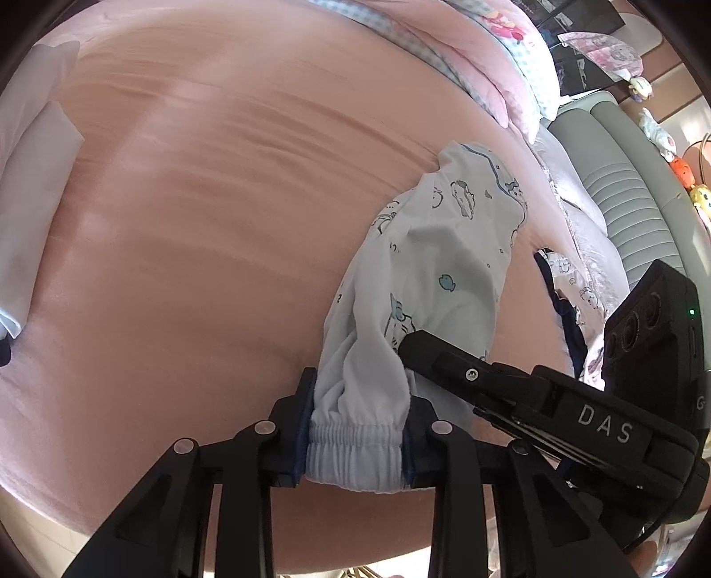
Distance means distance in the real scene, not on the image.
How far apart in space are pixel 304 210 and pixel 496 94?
72.0 cm

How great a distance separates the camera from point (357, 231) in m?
0.169

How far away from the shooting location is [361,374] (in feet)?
0.299

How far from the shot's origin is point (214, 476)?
6.0cm

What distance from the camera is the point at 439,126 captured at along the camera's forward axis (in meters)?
0.312

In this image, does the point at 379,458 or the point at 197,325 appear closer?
the point at 379,458

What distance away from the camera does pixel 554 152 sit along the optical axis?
2.349 feet

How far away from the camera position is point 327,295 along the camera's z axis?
5.68 inches

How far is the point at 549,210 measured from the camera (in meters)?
0.469

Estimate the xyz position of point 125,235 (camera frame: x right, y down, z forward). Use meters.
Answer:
(-0.114, -0.034, 0.099)

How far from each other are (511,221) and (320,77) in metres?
0.256

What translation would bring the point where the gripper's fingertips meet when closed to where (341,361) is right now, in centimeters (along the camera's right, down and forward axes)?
(-0.3, -1.4, -3.2)

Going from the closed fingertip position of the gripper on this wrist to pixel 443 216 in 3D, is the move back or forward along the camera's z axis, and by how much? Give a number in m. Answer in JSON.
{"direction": "forward", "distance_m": 0.050}

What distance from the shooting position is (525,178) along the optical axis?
44.5 centimetres

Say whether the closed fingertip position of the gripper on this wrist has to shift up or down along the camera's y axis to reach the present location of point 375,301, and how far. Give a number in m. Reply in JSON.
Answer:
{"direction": "up", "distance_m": 0.036}

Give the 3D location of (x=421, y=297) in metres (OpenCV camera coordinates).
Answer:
(0.039, -0.004, 0.149)

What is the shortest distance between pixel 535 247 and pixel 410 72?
15.73 inches

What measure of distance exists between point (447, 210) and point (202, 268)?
167mm

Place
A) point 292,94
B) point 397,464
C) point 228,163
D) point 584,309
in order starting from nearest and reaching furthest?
point 397,464
point 228,163
point 292,94
point 584,309

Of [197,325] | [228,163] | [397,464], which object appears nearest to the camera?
[397,464]

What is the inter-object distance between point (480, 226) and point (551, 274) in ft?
0.643

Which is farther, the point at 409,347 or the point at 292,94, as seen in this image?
the point at 292,94

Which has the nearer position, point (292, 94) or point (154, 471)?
point (154, 471)

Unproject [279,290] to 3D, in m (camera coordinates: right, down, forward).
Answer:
(-0.036, -0.006, 0.132)

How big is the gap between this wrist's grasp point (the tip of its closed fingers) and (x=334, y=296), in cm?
4.3

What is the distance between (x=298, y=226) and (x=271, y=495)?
0.462ft

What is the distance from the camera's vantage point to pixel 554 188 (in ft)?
1.956
